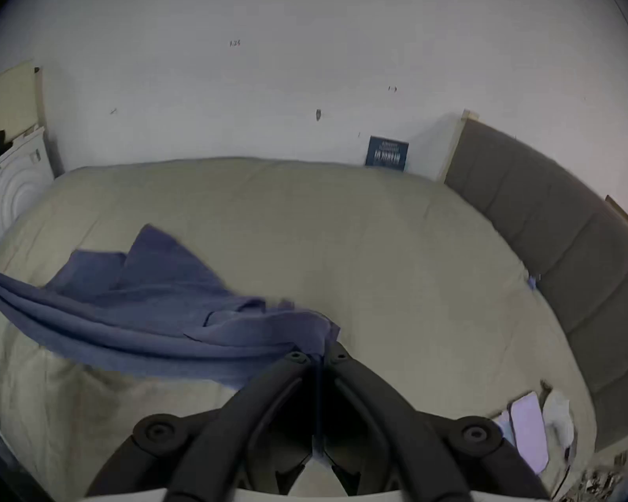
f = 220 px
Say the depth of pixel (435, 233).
506 millimetres.
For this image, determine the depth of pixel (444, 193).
709 millimetres.
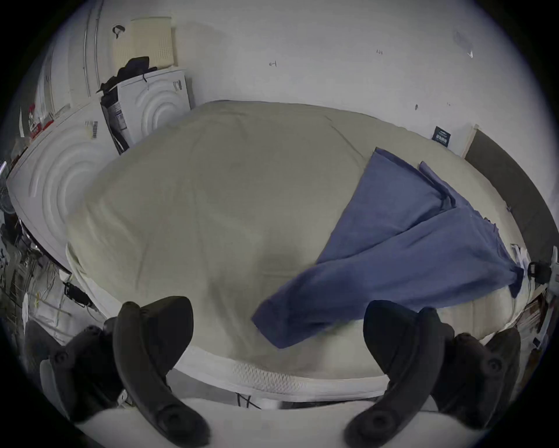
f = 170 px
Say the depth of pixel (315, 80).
746 millimetres.
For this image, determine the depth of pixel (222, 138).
409 millimetres.
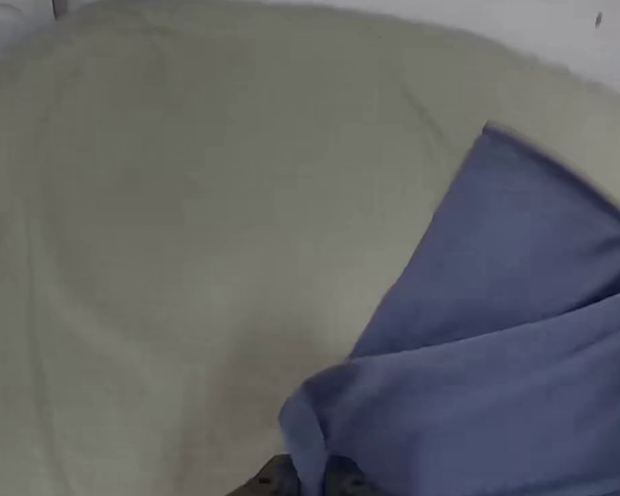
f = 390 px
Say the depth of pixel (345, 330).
215 millimetres.
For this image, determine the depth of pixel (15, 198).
274 millimetres.
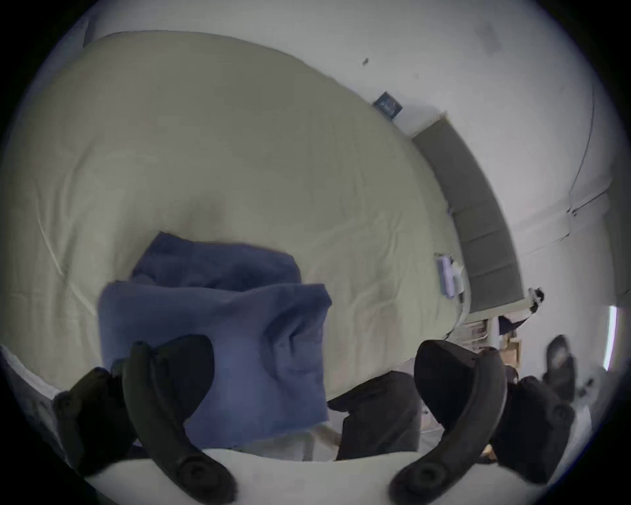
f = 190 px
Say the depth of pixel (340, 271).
273 millimetres.
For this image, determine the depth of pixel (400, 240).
411 millimetres.
